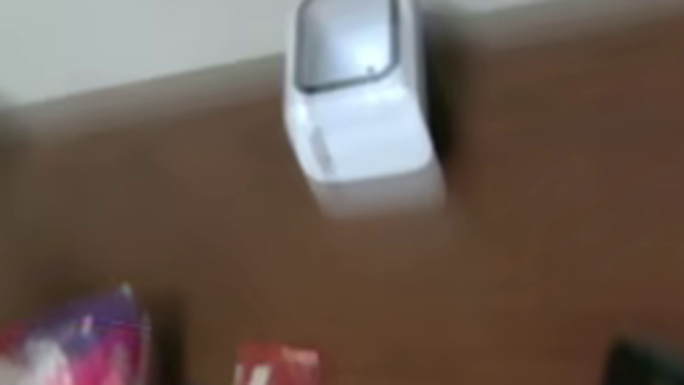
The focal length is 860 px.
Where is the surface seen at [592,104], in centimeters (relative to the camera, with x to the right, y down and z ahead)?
(14.6, -5.5, 56.4)

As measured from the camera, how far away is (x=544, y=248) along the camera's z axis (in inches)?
19.73

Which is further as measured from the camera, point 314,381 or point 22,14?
point 22,14

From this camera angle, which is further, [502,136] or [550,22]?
[550,22]

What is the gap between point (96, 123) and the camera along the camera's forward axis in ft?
2.532

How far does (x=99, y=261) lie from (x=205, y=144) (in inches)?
5.00

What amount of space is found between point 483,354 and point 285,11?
1.143 ft

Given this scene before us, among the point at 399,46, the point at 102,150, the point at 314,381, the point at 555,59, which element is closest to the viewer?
the point at 314,381

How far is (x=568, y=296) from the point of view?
0.477 m

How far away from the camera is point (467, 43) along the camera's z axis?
25.62 inches

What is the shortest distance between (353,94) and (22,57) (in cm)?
40.9

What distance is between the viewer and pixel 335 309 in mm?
522

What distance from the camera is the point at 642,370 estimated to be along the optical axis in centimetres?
9.6

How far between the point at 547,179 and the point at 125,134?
0.368m

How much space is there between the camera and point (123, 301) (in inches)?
20.32

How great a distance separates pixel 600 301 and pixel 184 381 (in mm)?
234

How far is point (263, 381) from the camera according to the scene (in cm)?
48.0

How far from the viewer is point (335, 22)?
0.586 meters

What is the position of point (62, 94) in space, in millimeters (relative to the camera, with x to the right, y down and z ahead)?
(-279, -97, 826)

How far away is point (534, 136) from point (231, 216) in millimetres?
205

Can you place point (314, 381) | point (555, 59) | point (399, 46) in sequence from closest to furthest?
1. point (314, 381)
2. point (399, 46)
3. point (555, 59)

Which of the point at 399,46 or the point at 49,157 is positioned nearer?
the point at 399,46

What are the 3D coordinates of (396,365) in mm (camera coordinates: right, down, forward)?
(25, 90, 483)
